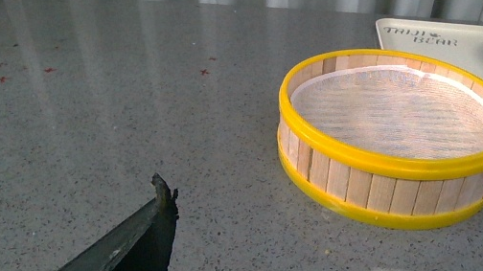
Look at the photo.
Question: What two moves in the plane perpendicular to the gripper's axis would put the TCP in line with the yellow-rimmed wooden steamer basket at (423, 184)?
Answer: 82 mm right, then 106 mm down.

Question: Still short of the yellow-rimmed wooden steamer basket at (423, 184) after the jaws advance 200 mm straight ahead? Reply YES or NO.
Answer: NO.

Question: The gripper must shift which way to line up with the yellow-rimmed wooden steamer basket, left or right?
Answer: Right.

